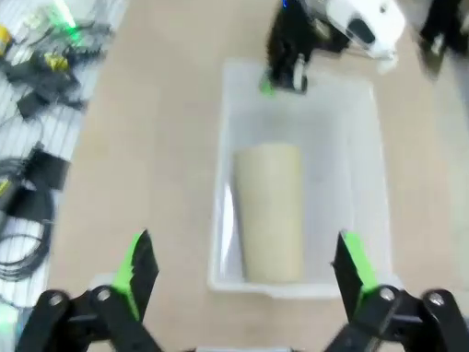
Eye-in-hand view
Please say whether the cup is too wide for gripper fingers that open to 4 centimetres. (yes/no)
Yes

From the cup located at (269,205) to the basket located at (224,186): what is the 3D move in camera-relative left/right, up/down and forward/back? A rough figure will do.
Left by 5 centimetres, up by 1 centimetre and forward by 8 centimetres

